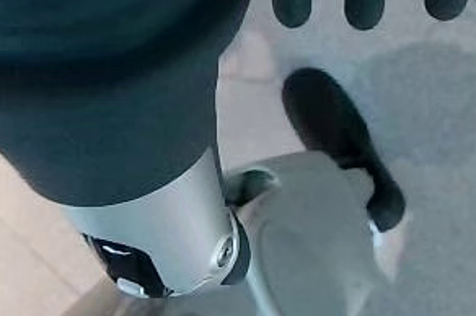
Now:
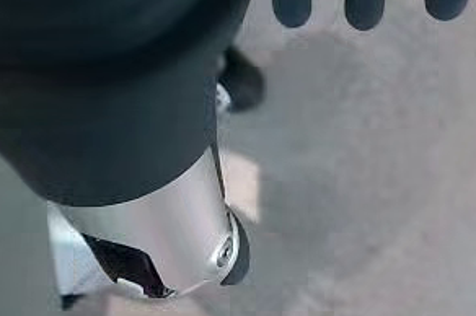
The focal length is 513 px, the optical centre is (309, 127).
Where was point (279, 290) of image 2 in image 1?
out of view
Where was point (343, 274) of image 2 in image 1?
out of view
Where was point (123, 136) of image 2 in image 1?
on the gripper
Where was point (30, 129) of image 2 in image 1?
on the gripper
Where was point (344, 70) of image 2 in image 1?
out of view
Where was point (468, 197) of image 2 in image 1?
out of view
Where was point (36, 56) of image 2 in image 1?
on the gripper
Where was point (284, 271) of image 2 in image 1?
out of view
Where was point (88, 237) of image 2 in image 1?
on the gripper
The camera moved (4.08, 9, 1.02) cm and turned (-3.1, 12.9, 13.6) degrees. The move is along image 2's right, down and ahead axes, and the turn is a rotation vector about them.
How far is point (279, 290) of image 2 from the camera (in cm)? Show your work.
Match in image 1: out of view, so can't triangulate
Depth: about 56.5 cm
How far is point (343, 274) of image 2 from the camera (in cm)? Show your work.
Match in image 1: out of view, so can't triangulate
Depth: about 56.3 cm
